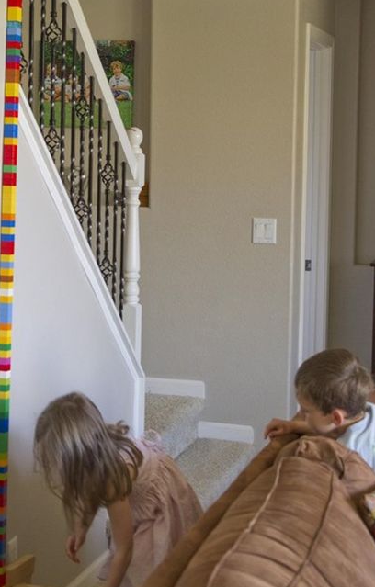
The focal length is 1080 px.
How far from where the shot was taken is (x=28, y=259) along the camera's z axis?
321cm

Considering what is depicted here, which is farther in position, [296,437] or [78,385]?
[78,385]

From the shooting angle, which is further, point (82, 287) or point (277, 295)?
point (277, 295)

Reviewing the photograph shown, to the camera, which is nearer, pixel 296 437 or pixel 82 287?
pixel 296 437

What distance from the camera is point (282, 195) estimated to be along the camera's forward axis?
17.1 ft

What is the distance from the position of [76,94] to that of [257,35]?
0.94 meters

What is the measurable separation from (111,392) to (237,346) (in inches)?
59.1

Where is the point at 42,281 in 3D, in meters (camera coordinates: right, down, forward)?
(-0.44, -0.04, 3.31)

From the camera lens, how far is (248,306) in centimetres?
529

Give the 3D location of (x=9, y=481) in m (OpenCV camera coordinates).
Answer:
(-0.51, 0.54, 3.14)

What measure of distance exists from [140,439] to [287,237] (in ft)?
7.39

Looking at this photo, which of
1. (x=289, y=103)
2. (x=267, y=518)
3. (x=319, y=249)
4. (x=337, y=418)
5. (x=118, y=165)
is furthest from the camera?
(x=319, y=249)

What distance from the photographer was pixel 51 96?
360 centimetres

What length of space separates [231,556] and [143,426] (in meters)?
2.67

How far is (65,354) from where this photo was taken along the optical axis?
3.50m

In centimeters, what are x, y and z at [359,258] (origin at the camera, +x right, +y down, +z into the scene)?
(105, -21, 653)

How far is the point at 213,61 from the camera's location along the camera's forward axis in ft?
17.1

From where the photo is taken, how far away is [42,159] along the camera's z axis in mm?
3238

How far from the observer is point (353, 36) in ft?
20.9

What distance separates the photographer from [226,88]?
522 centimetres

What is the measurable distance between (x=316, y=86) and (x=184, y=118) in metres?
1.18

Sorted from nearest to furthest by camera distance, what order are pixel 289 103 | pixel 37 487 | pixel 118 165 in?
pixel 37 487, pixel 118 165, pixel 289 103

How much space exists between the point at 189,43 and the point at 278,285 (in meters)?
1.25
